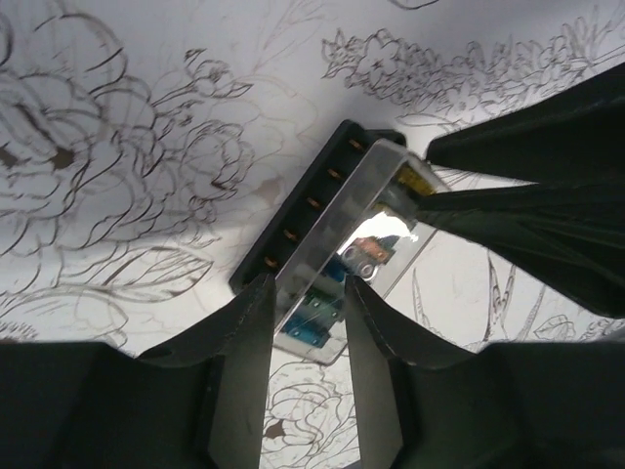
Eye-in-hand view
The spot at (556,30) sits 19 cm from the camera.
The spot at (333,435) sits 26 cm from the camera.
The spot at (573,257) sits 12 cm from the camera.
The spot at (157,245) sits 16 cm from the camera.
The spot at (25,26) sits 12 cm from the camera.
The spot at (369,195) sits 15 cm from the camera.
